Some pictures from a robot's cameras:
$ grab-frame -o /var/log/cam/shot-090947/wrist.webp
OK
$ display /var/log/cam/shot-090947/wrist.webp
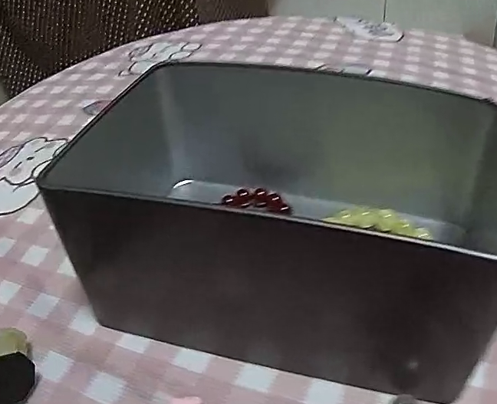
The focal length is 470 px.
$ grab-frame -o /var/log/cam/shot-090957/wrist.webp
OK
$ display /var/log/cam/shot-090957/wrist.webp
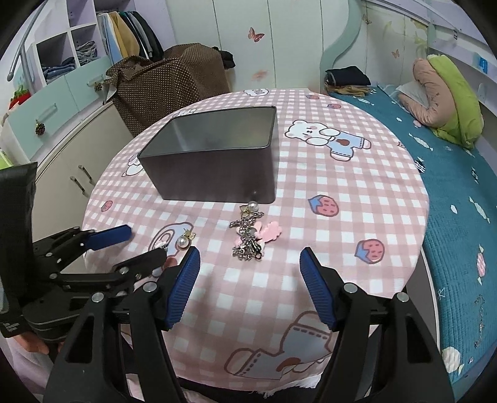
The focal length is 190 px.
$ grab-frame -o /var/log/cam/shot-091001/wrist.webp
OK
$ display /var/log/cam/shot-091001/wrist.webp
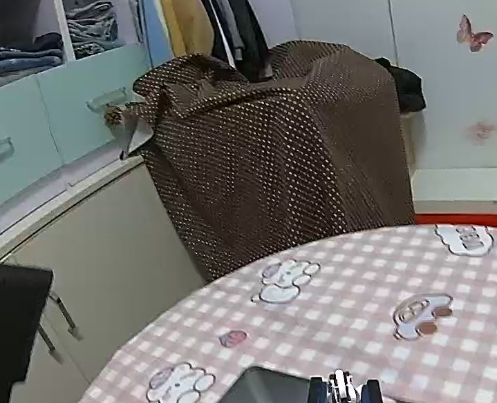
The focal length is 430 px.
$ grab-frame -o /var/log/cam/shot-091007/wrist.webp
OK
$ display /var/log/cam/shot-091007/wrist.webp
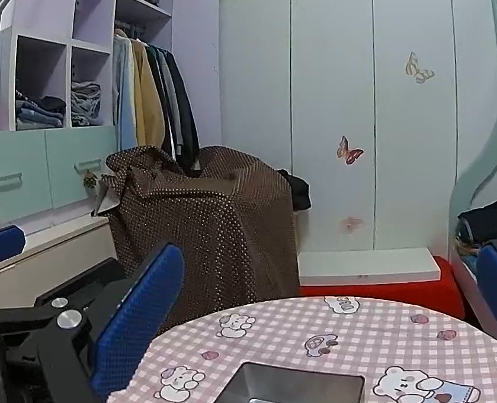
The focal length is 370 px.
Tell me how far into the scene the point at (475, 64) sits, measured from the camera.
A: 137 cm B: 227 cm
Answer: A
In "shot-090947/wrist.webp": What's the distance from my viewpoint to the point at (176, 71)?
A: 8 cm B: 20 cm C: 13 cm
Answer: B
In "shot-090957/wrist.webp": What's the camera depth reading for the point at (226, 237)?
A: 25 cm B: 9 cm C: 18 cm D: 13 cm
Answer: C
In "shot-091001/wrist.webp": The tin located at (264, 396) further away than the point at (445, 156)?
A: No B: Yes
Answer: A
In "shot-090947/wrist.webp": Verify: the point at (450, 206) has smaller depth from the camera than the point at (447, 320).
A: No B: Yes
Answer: A
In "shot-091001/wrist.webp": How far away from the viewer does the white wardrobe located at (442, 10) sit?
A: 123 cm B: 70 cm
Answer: A
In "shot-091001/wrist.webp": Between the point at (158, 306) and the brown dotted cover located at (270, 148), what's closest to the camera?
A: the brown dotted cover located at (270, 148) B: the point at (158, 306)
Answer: A
